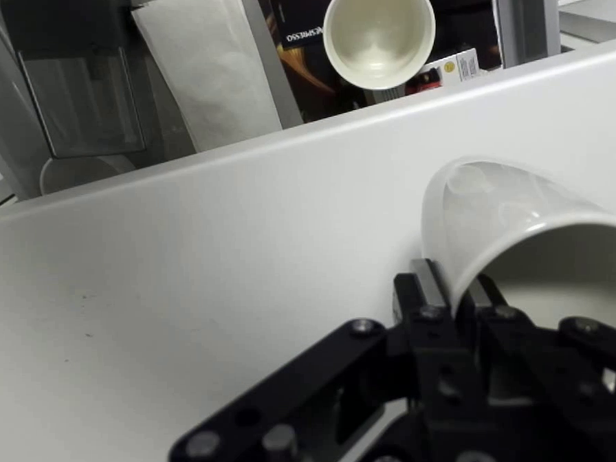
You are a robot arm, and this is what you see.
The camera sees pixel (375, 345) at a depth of 4.5 inches.
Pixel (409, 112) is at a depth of 11.9 inches.
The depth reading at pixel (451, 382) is 3.5 inches.
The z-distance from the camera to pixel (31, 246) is 14.7 inches.
